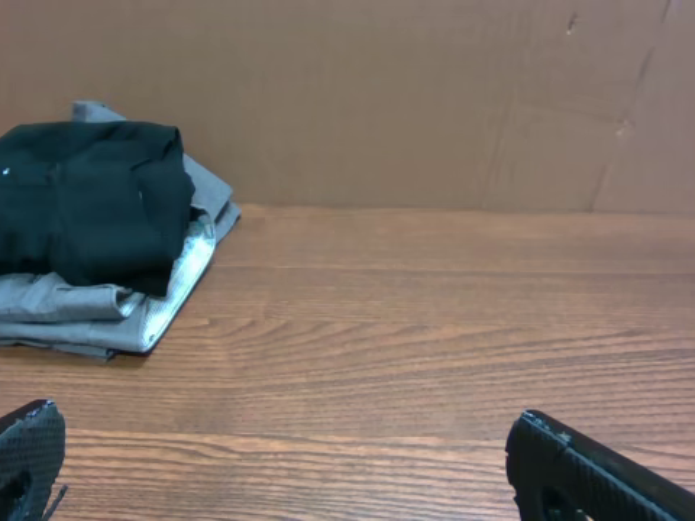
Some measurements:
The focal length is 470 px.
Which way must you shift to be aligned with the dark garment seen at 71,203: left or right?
left
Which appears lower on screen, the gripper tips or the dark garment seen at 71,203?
the gripper tips
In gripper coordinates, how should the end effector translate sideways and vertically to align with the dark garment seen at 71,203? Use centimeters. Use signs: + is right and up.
-17.5, -5.1
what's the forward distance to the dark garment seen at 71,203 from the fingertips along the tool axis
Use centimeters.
28.7
